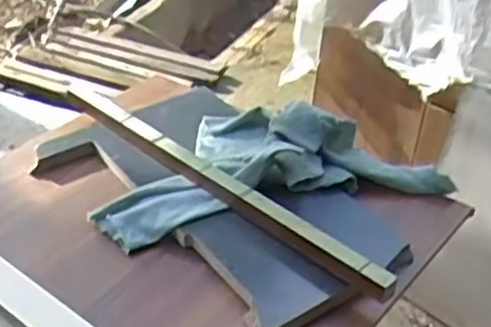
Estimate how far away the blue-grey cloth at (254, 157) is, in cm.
75.8
